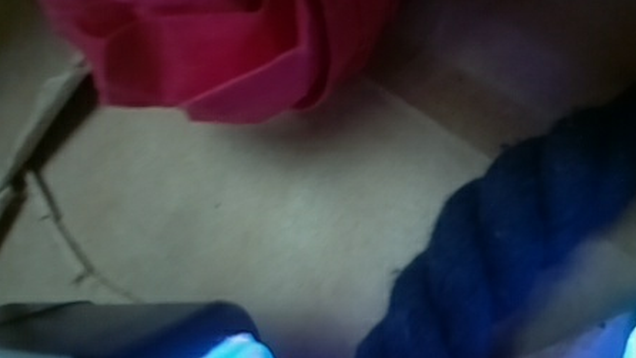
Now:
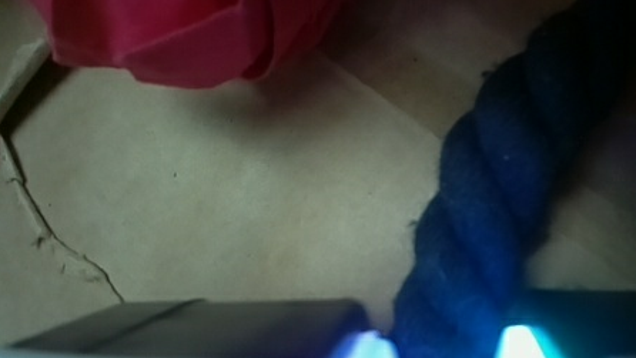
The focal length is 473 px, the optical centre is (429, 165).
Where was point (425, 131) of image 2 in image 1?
[477, 152]
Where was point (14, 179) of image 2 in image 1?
[48, 215]
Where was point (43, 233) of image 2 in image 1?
[82, 271]
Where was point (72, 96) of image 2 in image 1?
[103, 128]
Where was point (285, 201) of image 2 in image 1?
[336, 229]
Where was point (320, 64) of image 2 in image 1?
[363, 88]
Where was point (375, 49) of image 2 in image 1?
[419, 70]
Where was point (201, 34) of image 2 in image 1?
[263, 75]
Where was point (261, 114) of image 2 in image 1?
[305, 141]
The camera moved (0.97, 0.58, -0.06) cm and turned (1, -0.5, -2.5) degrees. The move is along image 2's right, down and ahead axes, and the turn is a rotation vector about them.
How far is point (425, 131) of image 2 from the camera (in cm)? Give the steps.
In image 1: (477, 152)
Lens distortion: small
Without the rotation = (477, 152) rotated by (-1, 0.5, 2.5) degrees = (482, 162)
Shift in x = 482 - 425 = 57 px
Pixels from centre = 482 - 429 = 53 px
Depth = (focal length * move right - pixels from centre * move ahead) / shift = (473 * 0.97 - 53 * (-0.06)) / 57 = (458.81 - (-3.18)) / 57 = 461.99 / 57 = 8.1 cm
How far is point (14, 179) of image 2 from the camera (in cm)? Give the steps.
In image 1: (48, 215)
Lens distortion: too large to triangulate
Depth by eye: about 9.4 cm
